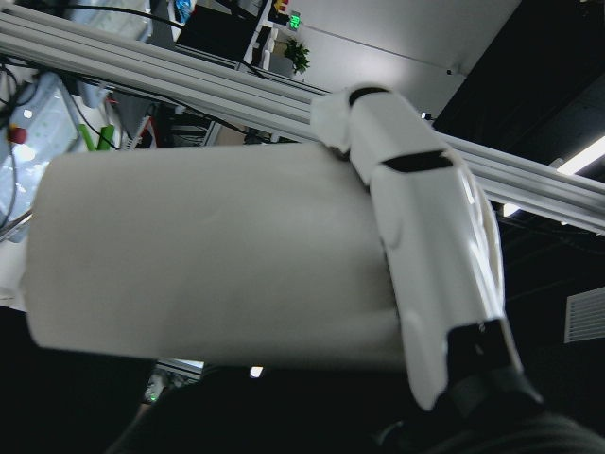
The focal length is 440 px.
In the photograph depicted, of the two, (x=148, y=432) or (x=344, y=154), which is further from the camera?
(x=344, y=154)

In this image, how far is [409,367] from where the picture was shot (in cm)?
8.7

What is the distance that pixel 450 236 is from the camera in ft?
0.264

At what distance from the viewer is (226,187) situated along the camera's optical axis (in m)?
0.102

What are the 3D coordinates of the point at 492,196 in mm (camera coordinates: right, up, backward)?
(243, 44, -564)

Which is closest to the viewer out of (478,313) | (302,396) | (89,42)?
(478,313)

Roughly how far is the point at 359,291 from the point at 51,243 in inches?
2.83

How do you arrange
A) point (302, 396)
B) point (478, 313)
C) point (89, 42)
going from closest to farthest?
point (478, 313), point (302, 396), point (89, 42)

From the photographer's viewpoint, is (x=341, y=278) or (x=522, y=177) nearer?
(x=341, y=278)

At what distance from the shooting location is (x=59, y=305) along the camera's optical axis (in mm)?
103

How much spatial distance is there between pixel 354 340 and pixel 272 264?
2.5 cm

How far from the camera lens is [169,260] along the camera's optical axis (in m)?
0.098

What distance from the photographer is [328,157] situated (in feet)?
0.356

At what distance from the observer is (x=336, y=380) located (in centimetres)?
9.9

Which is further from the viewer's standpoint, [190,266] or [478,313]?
[190,266]

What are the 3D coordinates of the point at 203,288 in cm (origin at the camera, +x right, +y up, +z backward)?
(-2.2, -1.3, -9.7)

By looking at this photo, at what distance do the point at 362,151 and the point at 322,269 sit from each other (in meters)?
0.027

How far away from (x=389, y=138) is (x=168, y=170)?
0.052 metres

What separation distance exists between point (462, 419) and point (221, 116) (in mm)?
542

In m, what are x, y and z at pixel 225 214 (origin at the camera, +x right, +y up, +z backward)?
(-0.018, 0.004, -0.100)

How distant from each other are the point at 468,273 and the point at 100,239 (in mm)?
79

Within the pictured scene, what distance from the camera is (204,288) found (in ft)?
0.320

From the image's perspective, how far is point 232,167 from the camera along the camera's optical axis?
0.106 meters
